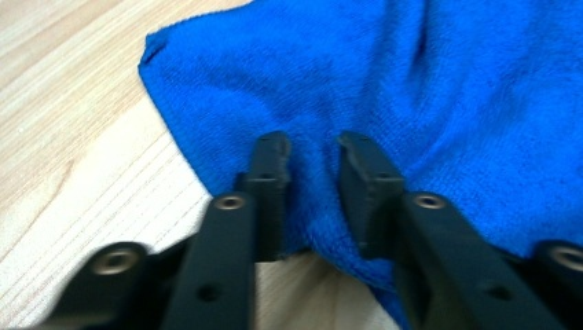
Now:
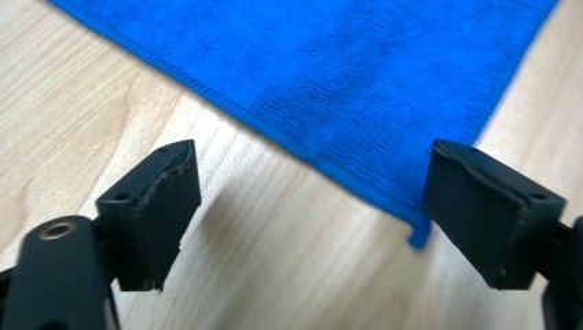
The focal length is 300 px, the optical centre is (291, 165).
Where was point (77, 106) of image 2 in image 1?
out of view
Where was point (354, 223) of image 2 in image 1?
out of view
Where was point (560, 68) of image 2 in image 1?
out of view
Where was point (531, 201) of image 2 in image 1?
on the gripper
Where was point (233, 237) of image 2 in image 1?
out of view
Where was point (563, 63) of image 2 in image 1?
out of view
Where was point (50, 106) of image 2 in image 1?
out of view
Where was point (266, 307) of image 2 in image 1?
out of view
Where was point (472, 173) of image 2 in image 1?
on the gripper
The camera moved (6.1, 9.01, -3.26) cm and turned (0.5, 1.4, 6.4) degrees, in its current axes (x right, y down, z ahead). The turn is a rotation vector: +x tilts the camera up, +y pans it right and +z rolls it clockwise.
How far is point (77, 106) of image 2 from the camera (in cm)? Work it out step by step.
Match in image 1: out of view, so can't triangulate
Estimated depth ~ 12.5 cm
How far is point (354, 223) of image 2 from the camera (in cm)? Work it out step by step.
Match in image 1: out of view, so can't triangulate
Estimated depth ~ 10.3 cm
